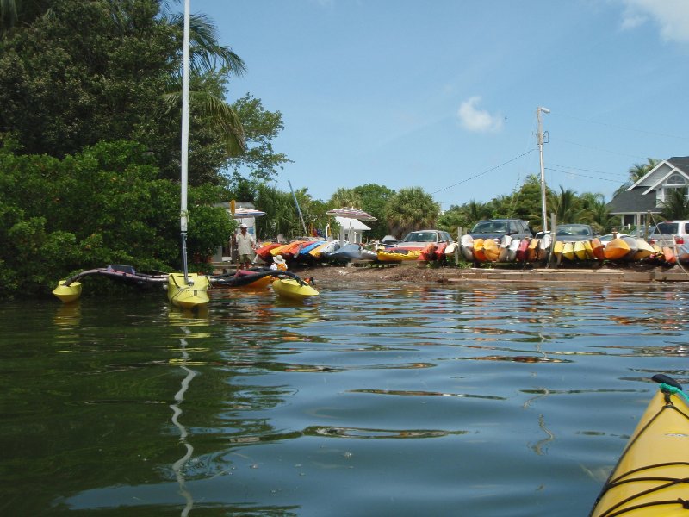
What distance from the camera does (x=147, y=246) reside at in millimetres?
18031

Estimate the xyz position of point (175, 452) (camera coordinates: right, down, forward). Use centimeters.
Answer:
(-99, 113, 409)

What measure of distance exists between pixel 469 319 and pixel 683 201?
118 feet

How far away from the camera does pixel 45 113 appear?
2055 centimetres

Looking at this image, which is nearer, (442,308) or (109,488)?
(109,488)

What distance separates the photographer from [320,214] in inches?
1983

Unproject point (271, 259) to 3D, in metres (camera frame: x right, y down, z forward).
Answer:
(-2.90, 0.05, 27.95)

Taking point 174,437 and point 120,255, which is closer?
point 174,437

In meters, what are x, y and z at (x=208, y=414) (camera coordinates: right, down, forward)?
(-0.96, 1.11, 4.97)

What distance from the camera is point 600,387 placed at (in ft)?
19.2

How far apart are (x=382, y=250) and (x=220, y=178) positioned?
9.99 meters

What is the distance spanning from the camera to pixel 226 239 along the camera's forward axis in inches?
784

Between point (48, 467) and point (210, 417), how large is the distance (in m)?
1.25

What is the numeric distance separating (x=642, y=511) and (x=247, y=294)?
15779 millimetres

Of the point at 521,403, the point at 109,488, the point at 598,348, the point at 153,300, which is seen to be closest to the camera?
the point at 109,488

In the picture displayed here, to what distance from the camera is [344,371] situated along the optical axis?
261 inches

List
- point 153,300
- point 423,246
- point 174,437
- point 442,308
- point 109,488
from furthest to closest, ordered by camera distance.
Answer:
1. point 423,246
2. point 153,300
3. point 442,308
4. point 174,437
5. point 109,488

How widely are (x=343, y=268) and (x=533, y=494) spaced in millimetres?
23697

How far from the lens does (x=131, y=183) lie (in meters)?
17.7

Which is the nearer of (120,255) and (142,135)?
(120,255)

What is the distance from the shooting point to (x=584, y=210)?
162 feet

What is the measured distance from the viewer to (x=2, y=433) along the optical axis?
4.55 m

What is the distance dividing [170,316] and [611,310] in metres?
7.86
